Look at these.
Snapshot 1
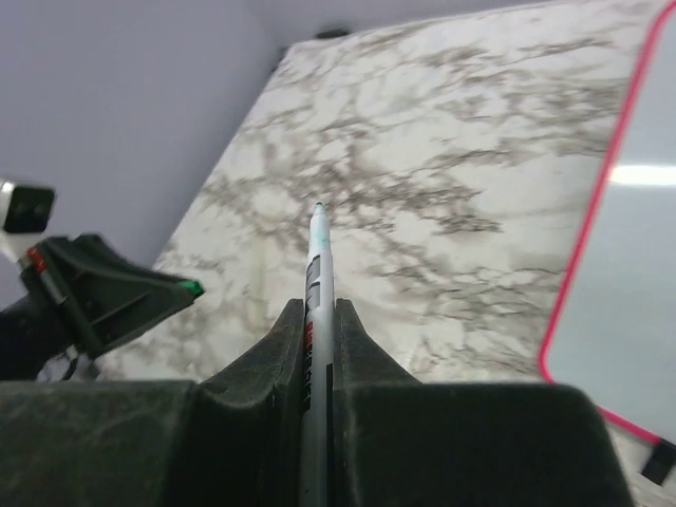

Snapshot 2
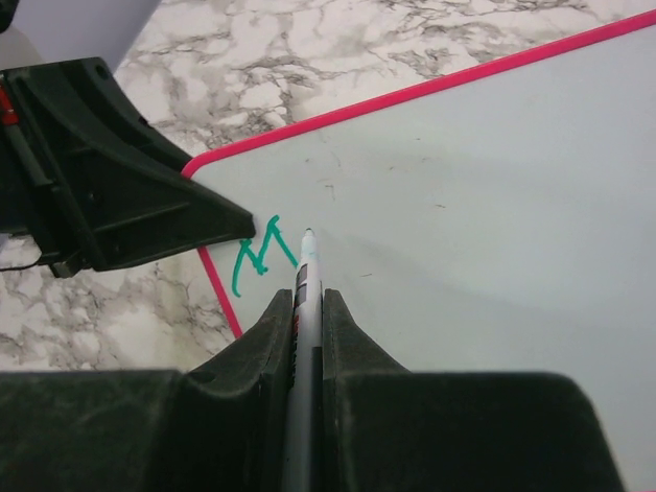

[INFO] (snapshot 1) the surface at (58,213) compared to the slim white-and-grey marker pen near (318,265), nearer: slim white-and-grey marker pen near (318,265)
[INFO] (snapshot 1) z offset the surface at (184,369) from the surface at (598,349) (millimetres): 279
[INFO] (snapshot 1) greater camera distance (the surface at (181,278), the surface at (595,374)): surface at (181,278)
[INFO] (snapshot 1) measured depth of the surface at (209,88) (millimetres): 789
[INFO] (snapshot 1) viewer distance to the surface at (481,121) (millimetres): 497
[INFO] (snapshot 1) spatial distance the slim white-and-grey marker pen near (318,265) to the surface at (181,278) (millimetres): 231
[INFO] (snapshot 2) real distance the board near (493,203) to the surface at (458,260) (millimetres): 34
